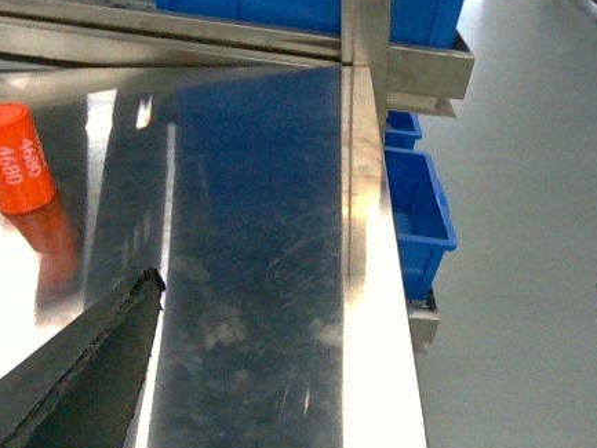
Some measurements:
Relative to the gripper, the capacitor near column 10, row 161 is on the left.
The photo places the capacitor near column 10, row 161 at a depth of 443 mm.
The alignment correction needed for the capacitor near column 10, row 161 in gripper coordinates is 271 mm left and 153 mm down.
